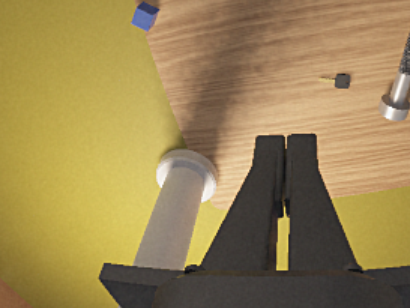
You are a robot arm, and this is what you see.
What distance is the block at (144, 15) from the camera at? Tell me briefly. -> The camera is 42.2 centimetres from the block at (144, 15).
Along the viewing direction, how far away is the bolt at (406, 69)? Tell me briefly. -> 38.7 centimetres.
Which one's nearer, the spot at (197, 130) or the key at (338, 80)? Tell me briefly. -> The key at (338, 80), I think.
